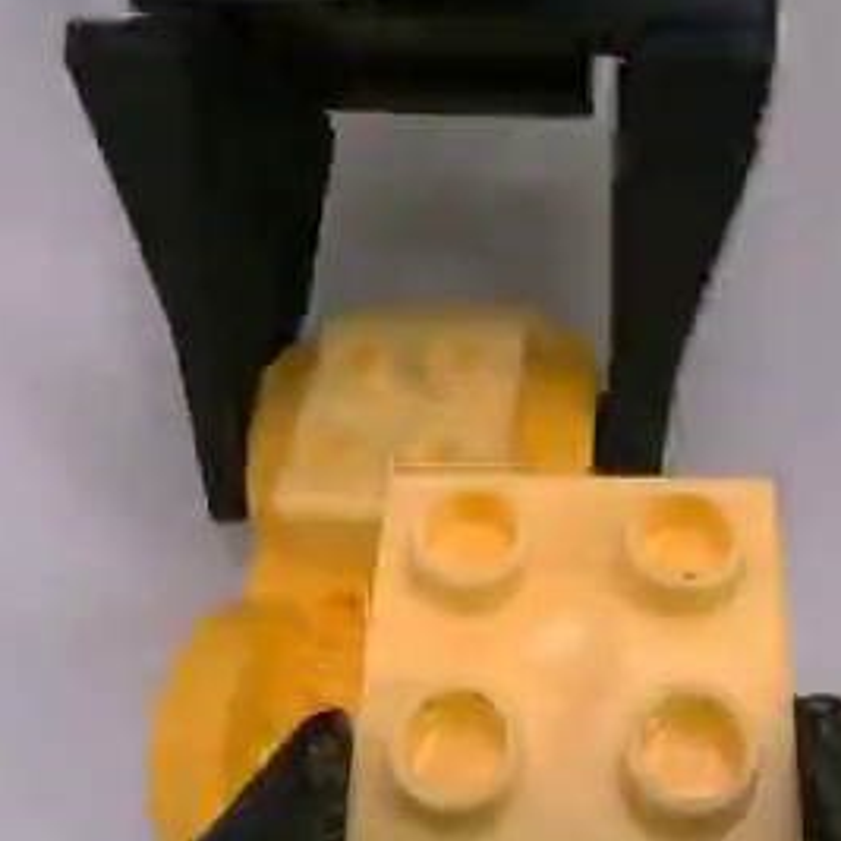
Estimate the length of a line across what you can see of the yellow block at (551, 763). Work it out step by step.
Actual size ≈ 3.1 cm
Endpoints: (354, 763), (798, 763)
Size in pixels = 798 - 354 = 444 px
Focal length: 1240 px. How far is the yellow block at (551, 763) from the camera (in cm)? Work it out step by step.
Distance = focal length * actual size / size in pixels = 1240 * 3.1 / 444 = 8.7 cm
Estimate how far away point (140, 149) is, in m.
0.18
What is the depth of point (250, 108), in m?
0.19
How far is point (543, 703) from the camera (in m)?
0.09
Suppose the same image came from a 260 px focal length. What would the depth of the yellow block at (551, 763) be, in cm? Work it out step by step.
Distance = focal length * actual size / size in pixels = 260 * 3.1 / 444 = 1.8 cm
